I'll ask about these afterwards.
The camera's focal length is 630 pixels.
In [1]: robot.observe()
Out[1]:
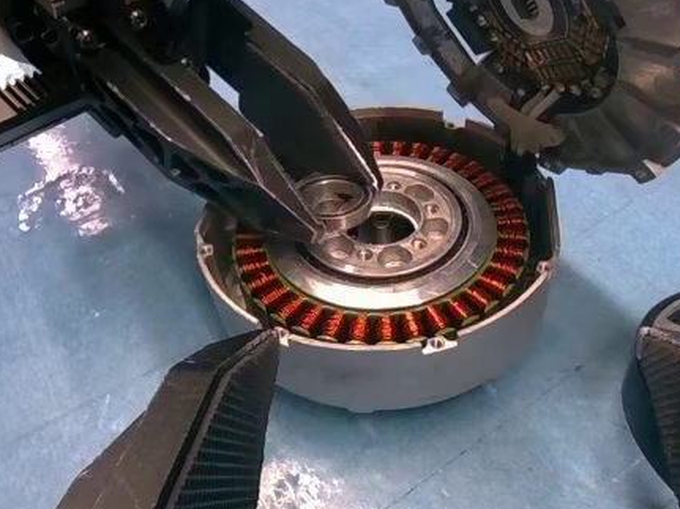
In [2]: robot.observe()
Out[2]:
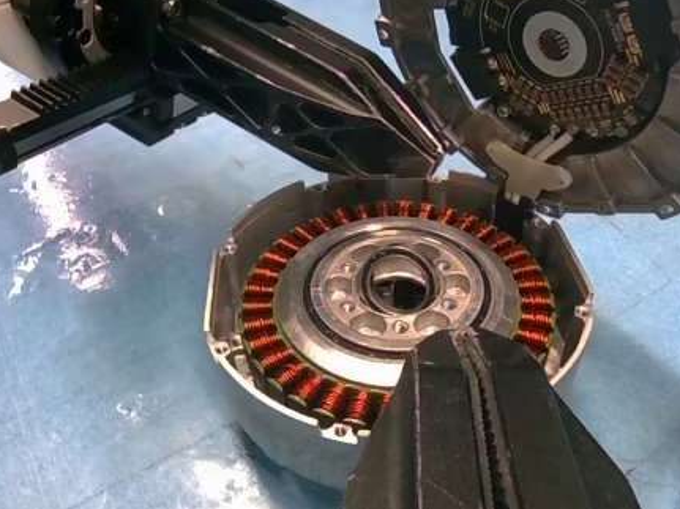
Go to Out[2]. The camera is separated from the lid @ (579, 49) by 13.3 cm.
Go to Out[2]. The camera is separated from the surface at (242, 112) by 15.5 cm.
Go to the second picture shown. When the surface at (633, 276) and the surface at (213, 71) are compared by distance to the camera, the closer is the surface at (213, 71).
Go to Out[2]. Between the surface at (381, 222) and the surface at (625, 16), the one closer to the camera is the surface at (625, 16).
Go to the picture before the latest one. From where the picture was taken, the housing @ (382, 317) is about 14.9 cm away.
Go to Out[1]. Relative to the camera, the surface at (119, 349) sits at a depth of 18.3 cm.
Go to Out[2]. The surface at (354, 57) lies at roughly 15.3 cm from the camera.
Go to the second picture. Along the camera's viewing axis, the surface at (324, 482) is 13.7 cm out.
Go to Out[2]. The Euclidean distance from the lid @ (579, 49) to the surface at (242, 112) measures 8.0 cm.
